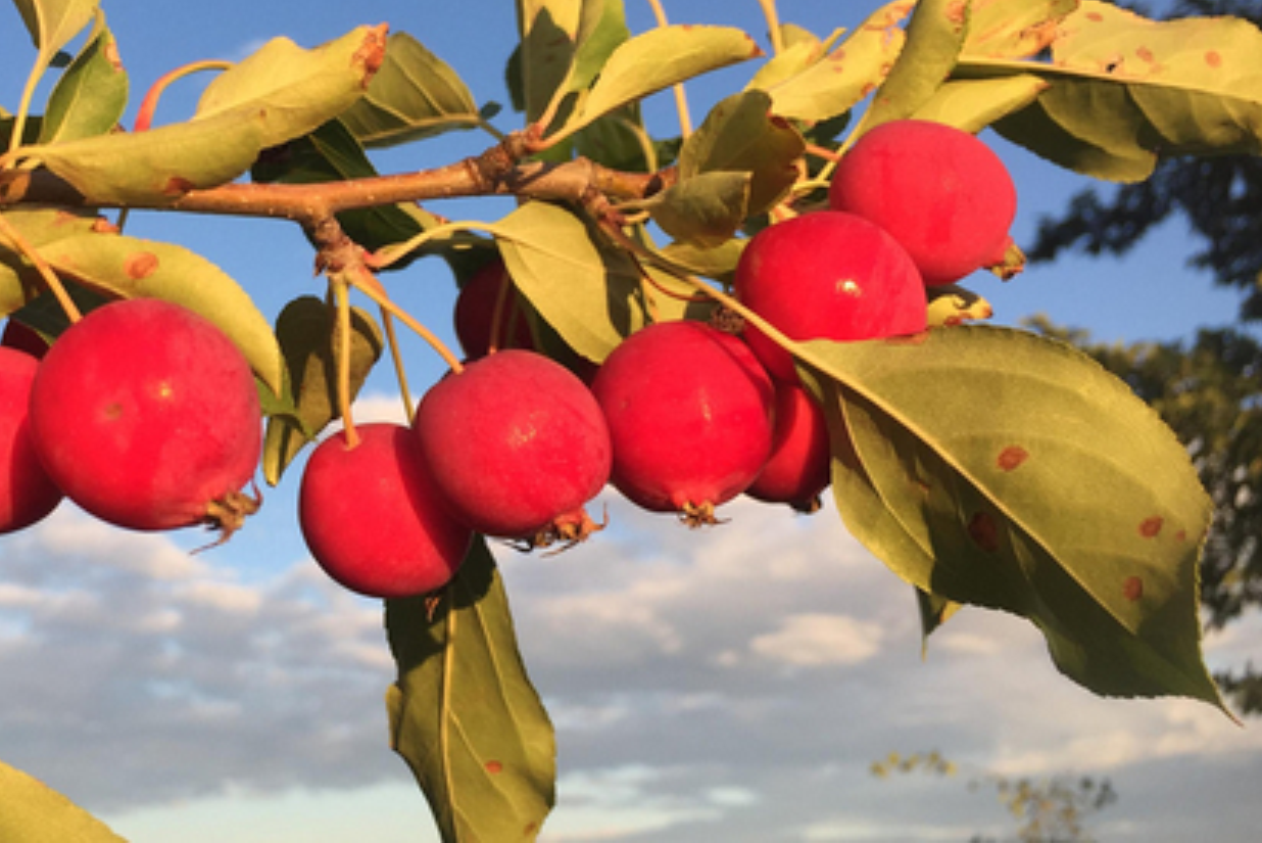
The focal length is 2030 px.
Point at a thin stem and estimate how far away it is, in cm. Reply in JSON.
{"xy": [344, 357], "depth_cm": 27.0}
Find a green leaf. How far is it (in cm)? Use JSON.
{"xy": [1027, 495], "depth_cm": 24.7}
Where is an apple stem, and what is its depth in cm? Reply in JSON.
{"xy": [26, 249], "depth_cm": 23.7}
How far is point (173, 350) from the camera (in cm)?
22.5
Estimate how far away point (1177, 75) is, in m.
0.312
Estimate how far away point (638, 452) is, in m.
0.262
